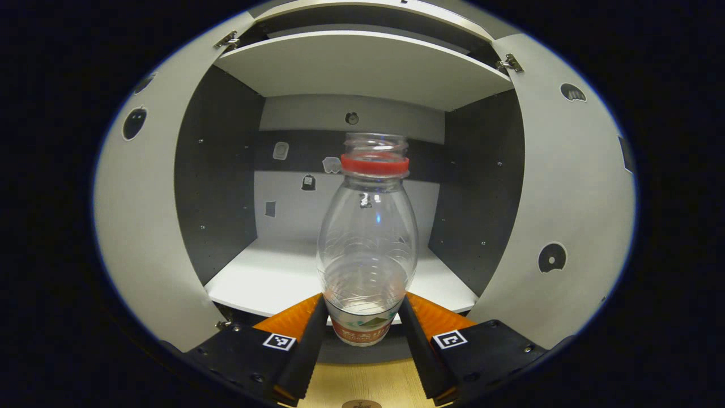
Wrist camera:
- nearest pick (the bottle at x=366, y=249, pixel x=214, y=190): the bottle at x=366, y=249
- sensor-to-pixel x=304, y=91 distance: 13.4 inches
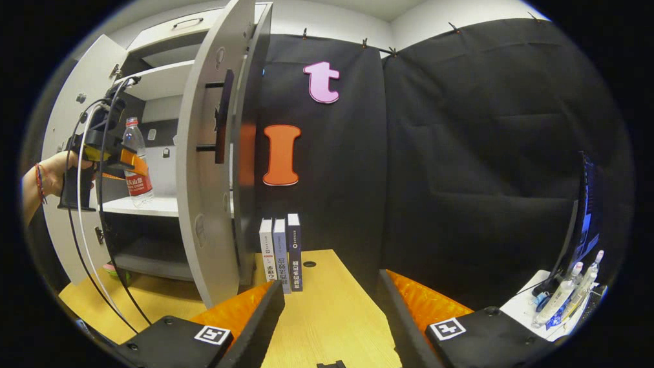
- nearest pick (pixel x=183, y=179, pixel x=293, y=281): pixel x=183, y=179
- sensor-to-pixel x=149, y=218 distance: 24.1 inches
